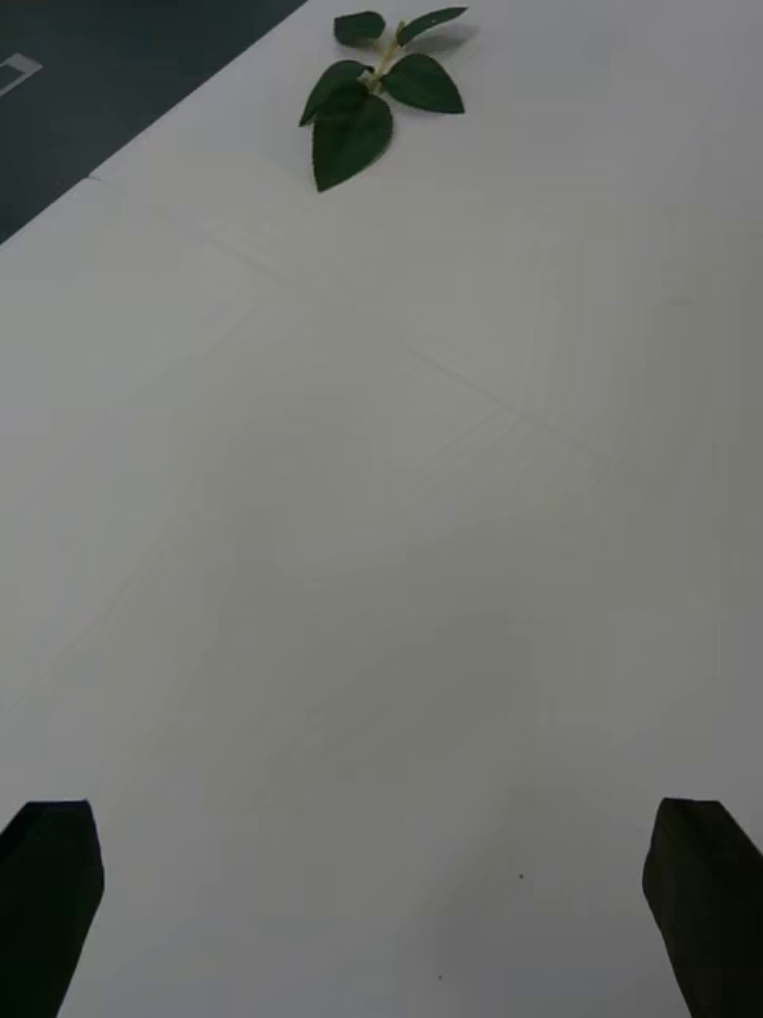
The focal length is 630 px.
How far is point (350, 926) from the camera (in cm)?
19.4
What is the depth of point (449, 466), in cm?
25.8
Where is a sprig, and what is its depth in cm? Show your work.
Position in the image: (350, 124)
Edge pixels: (308, 102), (458, 95)
Size in the image = √((458 - 308)² + (102 - 95)²) = 150 px
True size ≈ 8.9 cm
Distance = focal length · true size / size in the image = 630 · 8.9 / 150 = 37.4 cm
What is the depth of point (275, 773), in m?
0.22
